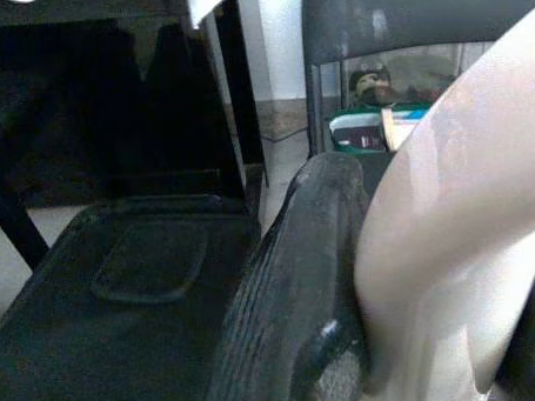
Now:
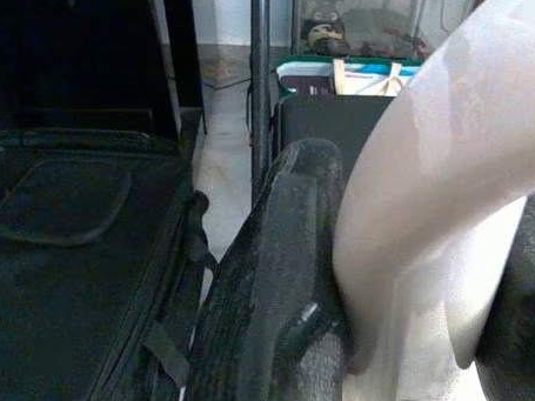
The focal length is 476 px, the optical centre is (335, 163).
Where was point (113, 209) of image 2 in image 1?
[193, 268]
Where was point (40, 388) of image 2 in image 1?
out of view
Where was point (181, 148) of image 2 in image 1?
[249, 206]
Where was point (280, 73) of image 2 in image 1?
[332, 127]
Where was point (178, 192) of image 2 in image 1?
[249, 249]
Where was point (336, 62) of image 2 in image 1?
[384, 112]
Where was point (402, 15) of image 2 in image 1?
[444, 58]
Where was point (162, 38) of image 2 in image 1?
[227, 109]
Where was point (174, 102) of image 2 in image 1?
[239, 159]
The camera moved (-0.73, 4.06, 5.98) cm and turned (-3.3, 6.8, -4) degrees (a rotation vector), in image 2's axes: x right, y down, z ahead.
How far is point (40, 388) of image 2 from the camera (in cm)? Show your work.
Match in image 1: out of view, so can't triangulate
Depth ≈ 50.9 cm
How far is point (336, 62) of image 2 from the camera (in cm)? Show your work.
Match in image 1: (384, 112)
Lens distortion: small
Corrected for the turn = (384, 112) rotated by (3.3, -6.8, 4) degrees = (332, 86)
Shift in y = 86 - 62 = 24 px
Pixels from centre = 86 - 163 = -77 px
Depth = (focal length * move down - pixels from centre * move ahead) / shift = (476 * 4.06 - (-77) * 5.98) / 24 = (1932.56 - (-460.46)) / 24 = 2393.02 / 24 = 99.7 cm
